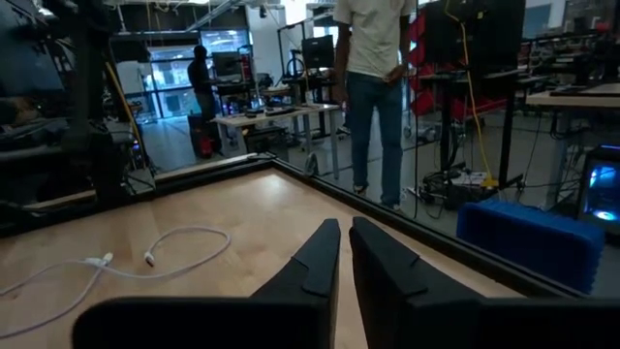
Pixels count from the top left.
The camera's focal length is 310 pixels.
lateral correction for the USB near (147, 257): Left.
remaining fingertip advance to the USB near (147, 257): 28.0 cm.
hand-cam up/down offset from the tool axis to the USB near (147, 257): Down by 21.3 cm.
